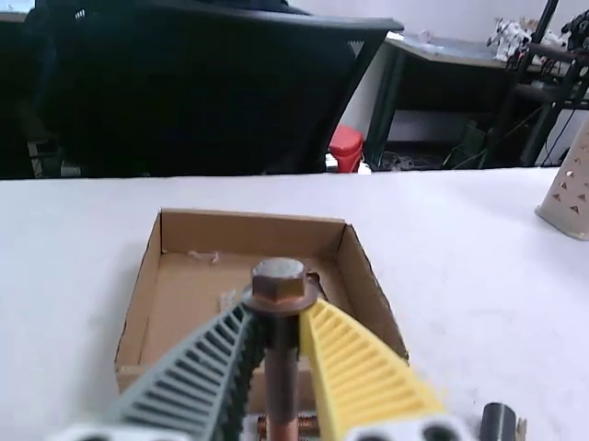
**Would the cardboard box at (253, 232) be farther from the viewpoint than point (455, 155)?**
Nope.

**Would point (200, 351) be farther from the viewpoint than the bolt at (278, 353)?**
Nope.

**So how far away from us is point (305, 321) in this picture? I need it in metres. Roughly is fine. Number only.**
0.11

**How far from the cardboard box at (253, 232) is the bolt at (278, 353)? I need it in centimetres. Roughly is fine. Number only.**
23

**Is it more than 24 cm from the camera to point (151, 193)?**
Yep.

